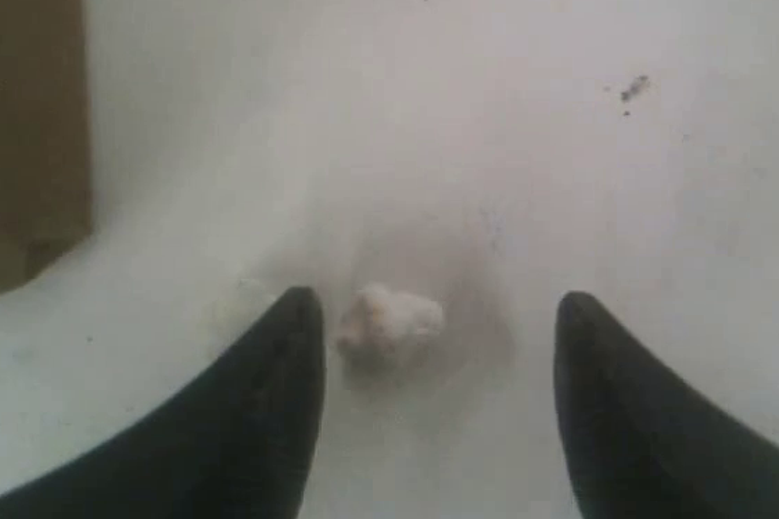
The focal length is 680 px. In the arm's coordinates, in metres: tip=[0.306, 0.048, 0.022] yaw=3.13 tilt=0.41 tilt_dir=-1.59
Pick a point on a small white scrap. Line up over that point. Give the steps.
Small white scrap: at (388, 328)
Going straight down, the gripper lands at: (432, 321)
Error right in the picture ≈ -0.009 m
Error up in the picture ≈ -0.002 m
Picture right, in the arm's axes = (cos(yaw), sin(yaw)) = (cos(3.13), sin(3.13)) = (-1.000, 0.012)
Picture up, in the arm's axes = (-sin(yaw), cos(yaw)) = (-0.012, -1.000)
Move = error right × picture right + error up × picture up = -0.009 × (-1.000, 0.012) + (-0.002) × (-0.012, -1.000) = (0.009, 0.002) m
Target = tip + move = (0.306, 0.048) + (0.009, 0.002) = (0.315, 0.050) m
Distance to move = √(0.009² + 0.002²) = 0.009 m
Lined up to begin with (within 0.02 m)? 0.009 < 0.02, so yes
